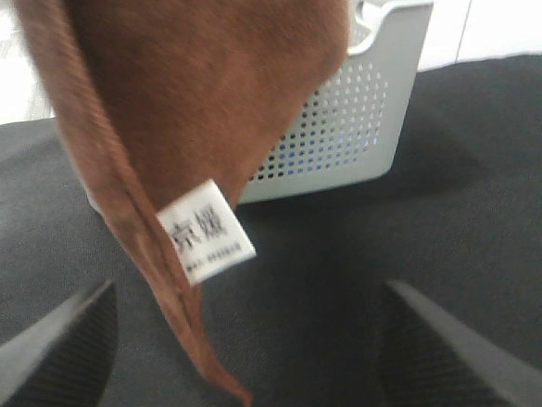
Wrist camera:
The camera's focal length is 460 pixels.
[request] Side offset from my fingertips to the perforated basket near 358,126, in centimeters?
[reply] 10.8 centimeters right.
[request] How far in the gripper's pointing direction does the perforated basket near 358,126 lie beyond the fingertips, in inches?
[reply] 12.2 inches.
